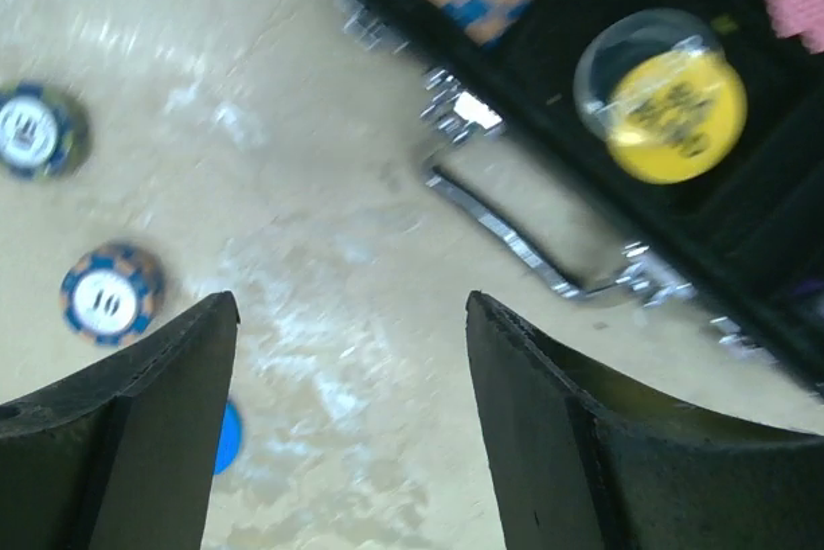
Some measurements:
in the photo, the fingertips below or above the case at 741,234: Below
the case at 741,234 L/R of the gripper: Right
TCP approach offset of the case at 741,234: 80 millimeters
